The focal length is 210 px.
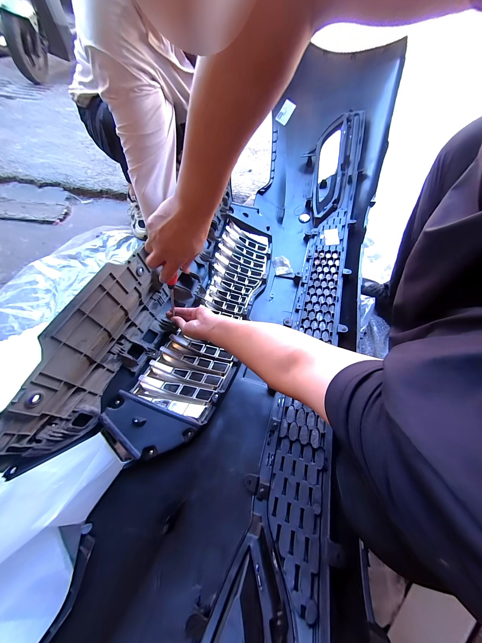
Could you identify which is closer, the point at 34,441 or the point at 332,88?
the point at 34,441

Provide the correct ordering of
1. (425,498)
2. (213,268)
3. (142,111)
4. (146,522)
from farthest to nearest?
(213,268) → (142,111) → (146,522) → (425,498)

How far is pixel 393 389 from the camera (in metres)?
0.135

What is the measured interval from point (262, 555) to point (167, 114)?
91.7 cm

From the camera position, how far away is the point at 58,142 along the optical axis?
1.159 meters

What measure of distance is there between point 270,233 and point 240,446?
704mm

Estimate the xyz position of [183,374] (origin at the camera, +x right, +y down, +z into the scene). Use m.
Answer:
(-0.145, 0.134, 0.522)

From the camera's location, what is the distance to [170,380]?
506mm

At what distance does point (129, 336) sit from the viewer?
483 mm

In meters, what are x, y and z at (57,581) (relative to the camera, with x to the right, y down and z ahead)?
(-0.300, 0.426, 0.340)

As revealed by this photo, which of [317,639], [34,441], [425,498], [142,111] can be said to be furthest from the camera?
[142,111]

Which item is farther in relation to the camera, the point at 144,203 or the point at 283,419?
the point at 144,203

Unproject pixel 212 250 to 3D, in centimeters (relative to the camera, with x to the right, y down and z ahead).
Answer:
(-9.8, -24.5, 72.3)

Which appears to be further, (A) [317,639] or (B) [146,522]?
(B) [146,522]

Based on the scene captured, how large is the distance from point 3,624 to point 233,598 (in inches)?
13.96

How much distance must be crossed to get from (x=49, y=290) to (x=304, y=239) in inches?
35.72

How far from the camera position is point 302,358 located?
281 mm

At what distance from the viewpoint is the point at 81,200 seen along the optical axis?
3.096ft

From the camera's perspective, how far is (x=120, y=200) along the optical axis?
0.952m

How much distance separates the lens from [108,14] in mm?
370

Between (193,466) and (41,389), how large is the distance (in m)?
0.311

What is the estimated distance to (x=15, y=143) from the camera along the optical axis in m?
1.118

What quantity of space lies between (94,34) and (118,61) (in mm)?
44
